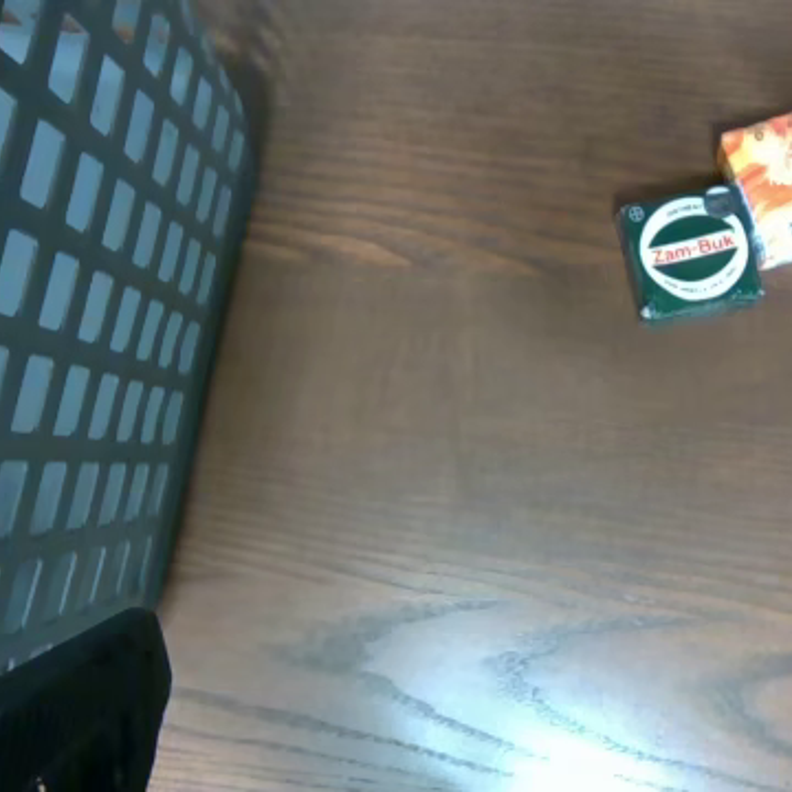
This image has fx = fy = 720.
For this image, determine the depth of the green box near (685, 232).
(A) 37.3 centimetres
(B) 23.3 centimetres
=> A
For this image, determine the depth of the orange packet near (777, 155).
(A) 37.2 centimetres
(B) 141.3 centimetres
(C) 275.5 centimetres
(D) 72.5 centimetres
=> A
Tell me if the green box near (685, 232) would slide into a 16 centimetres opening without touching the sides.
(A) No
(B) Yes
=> B
